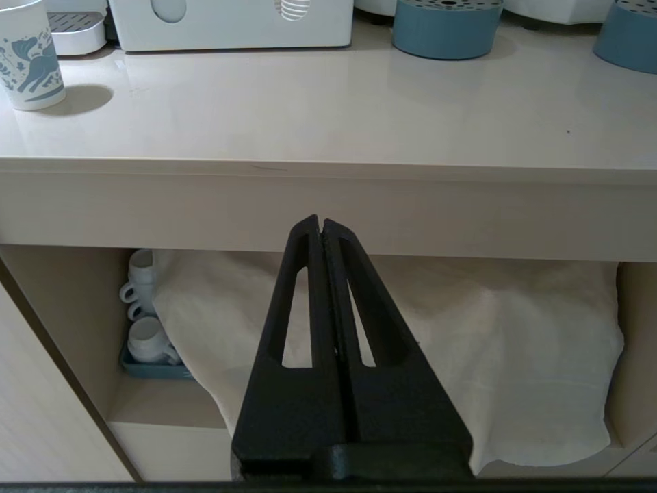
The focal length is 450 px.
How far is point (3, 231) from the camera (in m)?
0.431
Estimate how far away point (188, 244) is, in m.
0.423
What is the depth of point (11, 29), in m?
0.375
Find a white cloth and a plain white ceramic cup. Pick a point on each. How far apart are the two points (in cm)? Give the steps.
White cloth: at (511, 319), depth ≈ 61.1 cm
Plain white ceramic cup: at (149, 346), depth ≈ 72.9 cm
Offset in the image plane ≈ 53.9 cm
Depth offset = 72.9 - 61.1 = 11.8 cm
Total distance = √(offset in the image plane² + depth offset²) = √(53.9² + 11.8²) = 55.2 cm
